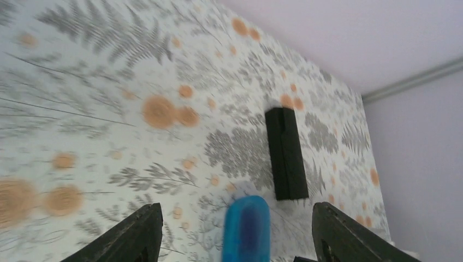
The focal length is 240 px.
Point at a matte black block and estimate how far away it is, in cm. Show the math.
Pixel: (288, 171)
Opposite edges: (279, 107), (292, 199)
Span in the image = √((292 - 279)² + (199 - 107)²) = 93 px
Physical span ≈ 15.6 cm
Depth = focal length · physical span / span in the image = 240 · 15.6 / 93 = 40.3 cm
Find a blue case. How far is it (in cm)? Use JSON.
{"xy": [246, 233], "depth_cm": 30.5}
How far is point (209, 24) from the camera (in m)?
0.420
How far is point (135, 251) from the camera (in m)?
0.071
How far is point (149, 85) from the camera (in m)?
0.315
